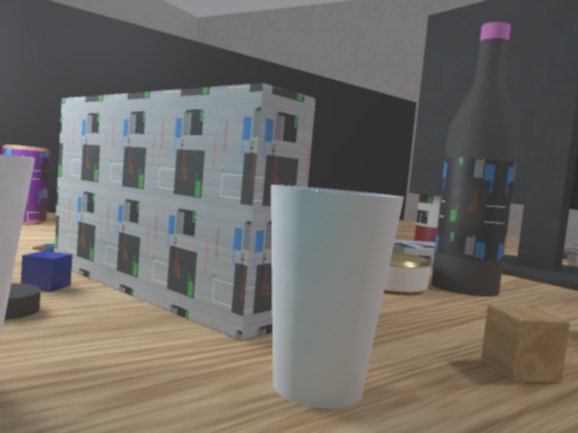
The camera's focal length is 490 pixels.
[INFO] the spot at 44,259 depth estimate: 40 cm
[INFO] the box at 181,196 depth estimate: 36 cm
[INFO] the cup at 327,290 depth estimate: 23 cm
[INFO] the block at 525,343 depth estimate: 30 cm
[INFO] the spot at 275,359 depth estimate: 25 cm
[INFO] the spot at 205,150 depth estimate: 35 cm
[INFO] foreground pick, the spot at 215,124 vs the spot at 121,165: The spot at 215,124
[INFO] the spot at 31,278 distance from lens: 40 cm
